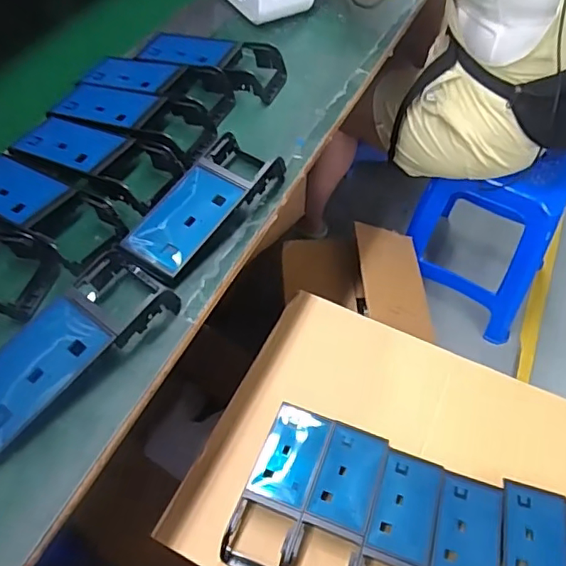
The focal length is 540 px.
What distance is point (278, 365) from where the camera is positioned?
2.600 ft

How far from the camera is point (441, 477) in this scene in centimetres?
70.5

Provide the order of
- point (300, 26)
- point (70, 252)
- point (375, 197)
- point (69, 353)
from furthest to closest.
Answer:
point (375, 197), point (300, 26), point (70, 252), point (69, 353)

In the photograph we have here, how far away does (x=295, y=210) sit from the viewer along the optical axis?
48.49 inches

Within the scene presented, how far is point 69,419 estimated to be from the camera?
476 mm

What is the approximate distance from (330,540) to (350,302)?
569 millimetres

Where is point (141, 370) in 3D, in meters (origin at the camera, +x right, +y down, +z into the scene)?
(-0.134, 0.082, 0.514)

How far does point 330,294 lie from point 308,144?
0.50 meters

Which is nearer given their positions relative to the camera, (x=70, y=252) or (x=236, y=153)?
(x=70, y=252)

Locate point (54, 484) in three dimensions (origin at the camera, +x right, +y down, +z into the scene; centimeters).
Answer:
(-18.9, 16.7, 45.0)

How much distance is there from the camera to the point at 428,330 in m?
1.07

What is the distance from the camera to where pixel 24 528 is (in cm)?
42.4

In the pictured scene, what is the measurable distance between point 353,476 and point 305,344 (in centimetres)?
20.1

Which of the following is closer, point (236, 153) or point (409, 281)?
point (236, 153)

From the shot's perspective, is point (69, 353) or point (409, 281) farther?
point (409, 281)

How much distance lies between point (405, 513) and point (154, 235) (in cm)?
45.1

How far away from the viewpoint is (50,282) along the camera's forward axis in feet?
1.84

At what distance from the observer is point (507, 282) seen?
4.152 feet

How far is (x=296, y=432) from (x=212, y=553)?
0.18 metres

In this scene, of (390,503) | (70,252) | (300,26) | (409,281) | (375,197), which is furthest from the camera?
(375,197)

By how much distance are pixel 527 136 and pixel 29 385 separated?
926 millimetres

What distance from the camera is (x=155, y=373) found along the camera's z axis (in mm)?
519

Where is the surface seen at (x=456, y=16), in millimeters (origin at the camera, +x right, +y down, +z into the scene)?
(316, -483, 988)
